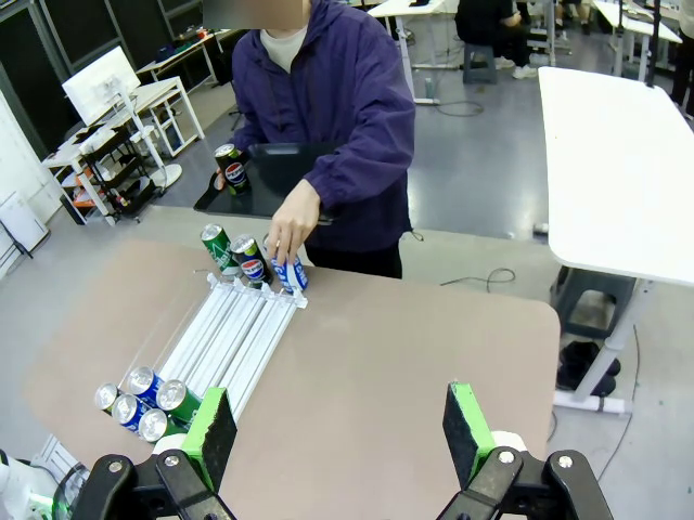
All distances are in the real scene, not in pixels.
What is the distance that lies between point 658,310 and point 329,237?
5.329 ft

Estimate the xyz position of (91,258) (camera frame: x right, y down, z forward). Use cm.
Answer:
(-200.2, -7.2, 262.0)

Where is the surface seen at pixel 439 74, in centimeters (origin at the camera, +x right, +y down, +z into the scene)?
(95.8, -201.5, 367.7)

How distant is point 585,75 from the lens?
4.265ft

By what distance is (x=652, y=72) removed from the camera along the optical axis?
3.869 ft

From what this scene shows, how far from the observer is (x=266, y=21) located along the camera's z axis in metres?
0.571

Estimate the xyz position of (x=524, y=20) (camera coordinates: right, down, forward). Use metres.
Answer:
(1.631, -2.289, 2.859)

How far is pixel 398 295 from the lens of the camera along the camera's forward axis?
732 millimetres

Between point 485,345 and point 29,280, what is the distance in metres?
3.703

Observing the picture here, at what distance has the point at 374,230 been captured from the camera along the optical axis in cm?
92.2

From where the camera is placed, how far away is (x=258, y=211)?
2.696 feet

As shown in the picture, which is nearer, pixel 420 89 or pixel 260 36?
pixel 260 36

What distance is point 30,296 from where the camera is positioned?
251.1 cm

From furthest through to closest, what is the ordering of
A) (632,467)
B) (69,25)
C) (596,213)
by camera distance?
(69,25)
(632,467)
(596,213)

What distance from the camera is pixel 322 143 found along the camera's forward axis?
2.572 ft

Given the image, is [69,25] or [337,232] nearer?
[337,232]

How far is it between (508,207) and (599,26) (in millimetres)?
4560

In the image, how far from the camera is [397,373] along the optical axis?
62.3cm

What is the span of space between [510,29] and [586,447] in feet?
11.102

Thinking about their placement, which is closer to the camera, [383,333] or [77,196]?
[383,333]

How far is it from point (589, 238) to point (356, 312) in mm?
526

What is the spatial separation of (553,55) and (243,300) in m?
4.070

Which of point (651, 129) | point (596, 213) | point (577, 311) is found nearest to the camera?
point (596, 213)
